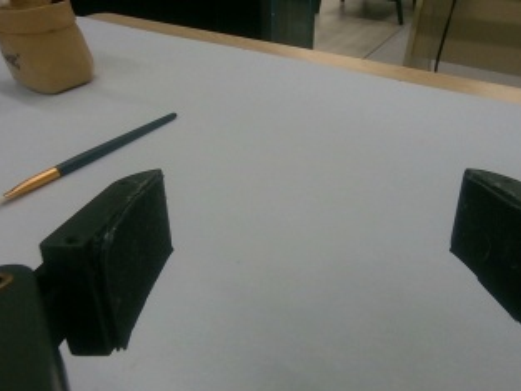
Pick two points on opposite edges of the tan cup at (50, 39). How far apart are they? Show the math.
Real size ~ 7.5 cm
Edge pixels: (4, 59), (77, 28)
Size in pixels = sqrt((77 - 4)**2 + (59 - 28)**2) = 79 px
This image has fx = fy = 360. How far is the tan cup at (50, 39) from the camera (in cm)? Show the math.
Distance = focal length * real size / size in pixels = 360 * 7.5 / 79 = 34.2 cm
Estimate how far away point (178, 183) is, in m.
0.252
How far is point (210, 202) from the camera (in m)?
0.237
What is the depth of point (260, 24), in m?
1.535
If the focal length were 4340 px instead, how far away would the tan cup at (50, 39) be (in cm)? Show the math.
Distance = focal length * real size / size in pixels = 4340 * 7.5 / 79 = 412.0 cm
